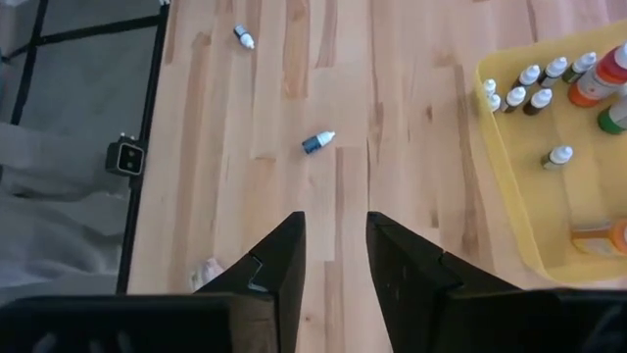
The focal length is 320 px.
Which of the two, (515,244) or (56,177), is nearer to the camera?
(515,244)

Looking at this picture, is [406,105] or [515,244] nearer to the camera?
[515,244]

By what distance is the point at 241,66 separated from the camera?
0.525 metres

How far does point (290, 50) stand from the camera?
0.510 metres

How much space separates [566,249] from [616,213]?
0.067 metres

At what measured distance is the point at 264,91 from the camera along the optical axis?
50.4 centimetres

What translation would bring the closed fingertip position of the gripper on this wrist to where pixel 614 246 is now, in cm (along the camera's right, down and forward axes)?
(27.1, 4.9, 18.4)

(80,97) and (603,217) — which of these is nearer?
(603,217)

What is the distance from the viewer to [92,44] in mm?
1858

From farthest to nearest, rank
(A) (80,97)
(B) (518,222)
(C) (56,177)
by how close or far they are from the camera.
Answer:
(A) (80,97)
(C) (56,177)
(B) (518,222)

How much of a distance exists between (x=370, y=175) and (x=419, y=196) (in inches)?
2.72

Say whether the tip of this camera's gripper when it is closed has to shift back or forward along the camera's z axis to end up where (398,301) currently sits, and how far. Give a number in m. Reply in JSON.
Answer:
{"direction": "back", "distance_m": 0.025}

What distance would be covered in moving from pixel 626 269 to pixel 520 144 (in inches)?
6.57

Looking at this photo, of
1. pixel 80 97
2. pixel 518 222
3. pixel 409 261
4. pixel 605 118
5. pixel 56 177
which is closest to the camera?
pixel 409 261

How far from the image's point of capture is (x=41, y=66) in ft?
6.295

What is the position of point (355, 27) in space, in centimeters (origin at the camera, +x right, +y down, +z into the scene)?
(6.8, -22.5, 49.1)

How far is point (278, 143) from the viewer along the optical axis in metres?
0.477

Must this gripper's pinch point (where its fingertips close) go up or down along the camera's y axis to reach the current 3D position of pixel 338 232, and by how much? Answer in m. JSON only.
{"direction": "down", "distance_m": 0.060}

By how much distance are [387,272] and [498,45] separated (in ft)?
1.508

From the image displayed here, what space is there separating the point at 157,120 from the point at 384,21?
40.3cm

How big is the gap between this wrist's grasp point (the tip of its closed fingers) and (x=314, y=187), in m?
0.339

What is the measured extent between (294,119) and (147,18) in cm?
179.4

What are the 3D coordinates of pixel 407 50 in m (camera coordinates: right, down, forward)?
(0.139, -0.179, 0.462)

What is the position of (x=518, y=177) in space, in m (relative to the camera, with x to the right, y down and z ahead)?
(0.254, 0.005, 0.388)

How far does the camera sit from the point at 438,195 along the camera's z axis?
0.406 meters

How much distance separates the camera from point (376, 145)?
44.0 centimetres

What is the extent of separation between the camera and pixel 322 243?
0.427 meters
